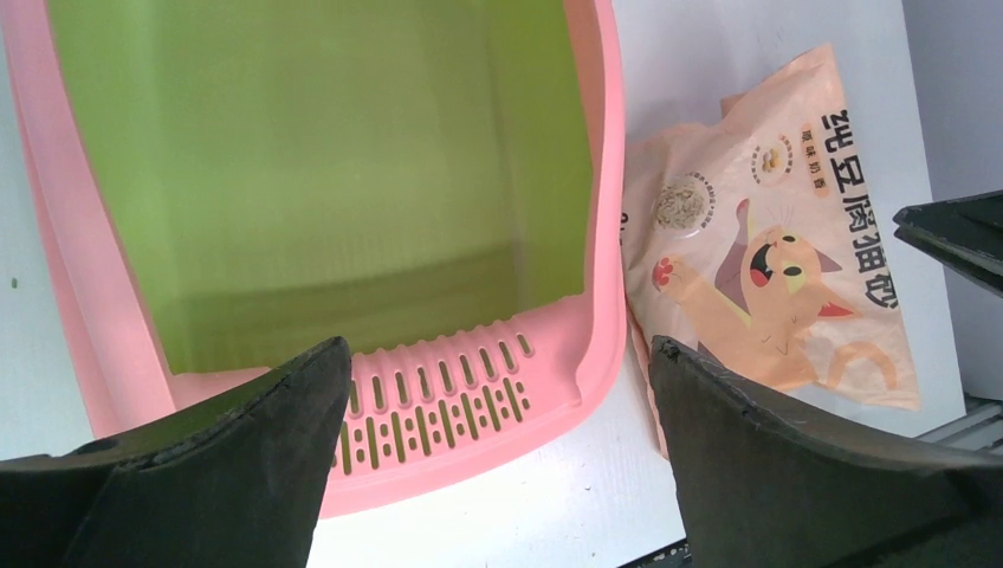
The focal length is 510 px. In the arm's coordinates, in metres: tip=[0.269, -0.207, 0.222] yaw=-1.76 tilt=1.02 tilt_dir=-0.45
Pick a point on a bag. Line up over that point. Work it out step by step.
Bag: at (757, 275)
Going straight down, the gripper lands at: (379, 337)
Offset right in the picture ≈ 0.259 m
Offset up in the picture ≈ 0.045 m
Picture right, in the arm's axes = (cos(yaw), sin(yaw)) = (cos(-1.76), sin(-1.76)) = (-0.188, -0.982)
Picture up, in the arm's axes = (-sin(yaw), cos(yaw)) = (0.982, -0.188)
Move = offset right × picture right + offset up × picture up = 0.259 × (-0.188, -0.982) + 0.045 × (0.982, -0.188) = (-0.005, -0.263) m
Goal = tip + move = (0.269, -0.207) + (-0.005, -0.263) = (0.264, -0.470) m
Distance to move = √((-0.005)² + (-0.263)²) = 0.263 m
Already lined up (within 0.02 m)? 0.263 ≥ 0.02, so no
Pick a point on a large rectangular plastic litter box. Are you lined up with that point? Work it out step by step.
Large rectangular plastic litter box: at (325, 168)
Going straight down, the gripper lands at: (379, 337)
Offset right in the picture ≈ -0.038 m
Offset up in the picture ≈ 0.113 m
Picture right, in the arm's axes = (cos(yaw), sin(yaw)) = (cos(-1.76), sin(-1.76)) = (-0.188, -0.982)
Picture up, in the arm's axes = (-sin(yaw), cos(yaw)) = (0.982, -0.188)
Move = offset right × picture right + offset up × picture up = -0.038 × (-0.188, -0.982) + 0.113 × (0.982, -0.188) = (0.118, 0.016) m
Goal = tip + move = (0.269, -0.207) + (0.118, 0.016) = (0.387, -0.191) m
Distance to move = √(0.118² + 0.016²) = 0.119 m
Lined up (within 0.02 m)? 0.119 ≥ 0.02, so no
